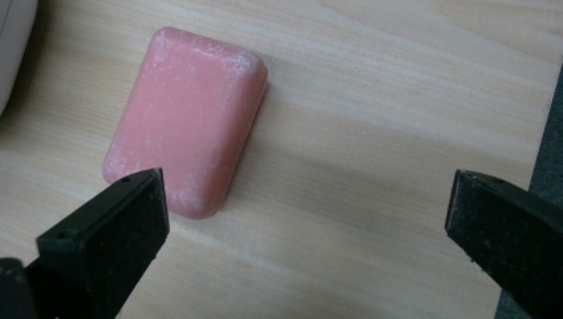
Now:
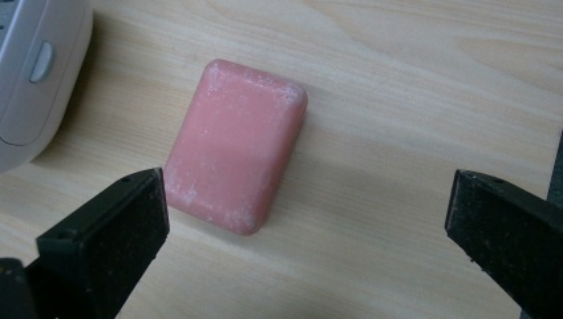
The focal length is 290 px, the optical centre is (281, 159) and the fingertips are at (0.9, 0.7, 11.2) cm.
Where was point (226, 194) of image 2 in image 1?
[172, 174]
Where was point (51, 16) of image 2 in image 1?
out of view
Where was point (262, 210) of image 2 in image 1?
[214, 192]
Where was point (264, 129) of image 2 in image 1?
[213, 102]
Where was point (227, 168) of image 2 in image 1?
[173, 145]
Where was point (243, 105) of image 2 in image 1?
[191, 76]
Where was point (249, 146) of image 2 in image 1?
[196, 121]
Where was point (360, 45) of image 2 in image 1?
[329, 11]
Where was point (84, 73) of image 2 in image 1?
[34, 48]
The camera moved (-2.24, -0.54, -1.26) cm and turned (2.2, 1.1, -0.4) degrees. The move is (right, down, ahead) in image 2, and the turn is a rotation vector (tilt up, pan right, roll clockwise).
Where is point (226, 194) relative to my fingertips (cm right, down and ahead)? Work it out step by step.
Same point in image 1: (172, 174)
Lens distortion: small
Without the rotation = (172, 174) rotated by (-2.2, -1.1, 0.4) degrees = (165, 185)
Disparity in x = 165 − 226 = -61 px
Pixels from centre = 165 − 281 = -116 px
Depth = (focal length × move right − pixels from centre × move ahead) ÷ disparity = (290 × (-2.24) − (-116) × (-1.26)) ÷ (-61) = (-649.6 − 146.16) ÷ (-61) = -795.76 ÷ (-61) = 13.0 cm
Right of the camera = (x − centre x) × depth ÷ focal length = (226 − 281) × 13.0 ÷ 290 = -2.5 cm
Down from the camera = (y − centre y) × depth ÷ focal length = (194 − 159) × 13.0 ÷ 290 = 1.6 cm
Offset = (right, down, depth) − fingertips = (-2.5, 1.6, 13.0) − (0.9, 0.7, 11.2) = (-3.4, 0.9, 1.8) cm
Between the fingers? maybe
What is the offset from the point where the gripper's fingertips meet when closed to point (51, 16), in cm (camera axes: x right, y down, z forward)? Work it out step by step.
Same point in image 1: out of view, so can't triangulate
Depth ≈ 13.0 cm
Right of the camera = (x − centre x) × depth ÷ focal length = (51 − 281) × 13.0 ÷ 290 = -10.3 cm
Down from the camera = (y − centre y) × depth ÷ focal length = (16 − 159) × 13.0 ÷ 290 = -6.4 cm
Offset = (right, down, depth) − fingertips = (-10.3, -6.4, 13.0) − (0.9, 0.7, 11.2) = (-11.2, -7.1, 1.8) cm
Between the fingers? no
